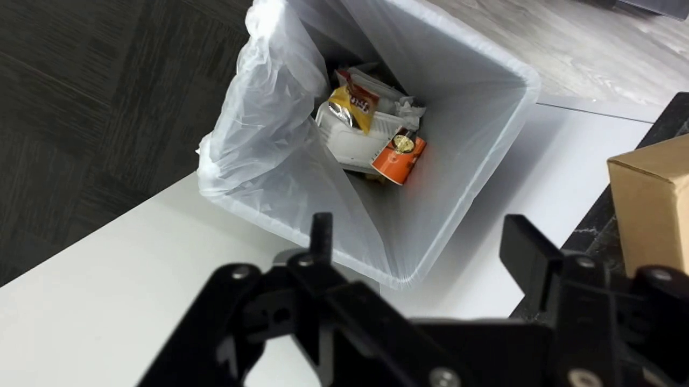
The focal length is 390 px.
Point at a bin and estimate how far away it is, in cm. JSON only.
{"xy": [273, 178], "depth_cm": 61.8}
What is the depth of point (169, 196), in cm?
97.1
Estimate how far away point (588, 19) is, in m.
1.155
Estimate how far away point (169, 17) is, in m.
1.201
